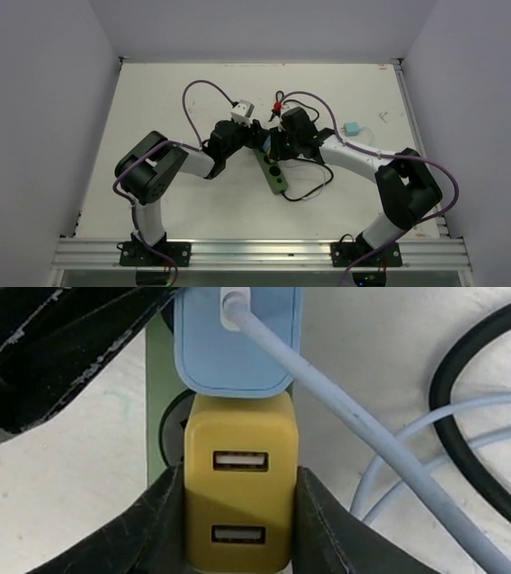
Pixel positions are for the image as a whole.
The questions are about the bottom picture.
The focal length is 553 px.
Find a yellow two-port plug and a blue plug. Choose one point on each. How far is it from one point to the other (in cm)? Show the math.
Yellow two-port plug: at (237, 492), depth ≈ 12.8 cm
Blue plug: at (241, 323), depth ≈ 11.6 cm
Offset in the image plane ≈ 3.7 cm
Depth offset = 12.8 - 11.6 = 1.2 cm
Total distance = sqrt(offset in the image plane^2 + depth offset^2) = sqrt(3.7^2 + 1.2^2) = 3.9 cm
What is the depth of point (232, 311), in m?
0.116
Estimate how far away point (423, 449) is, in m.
0.186
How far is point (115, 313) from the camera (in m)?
0.111
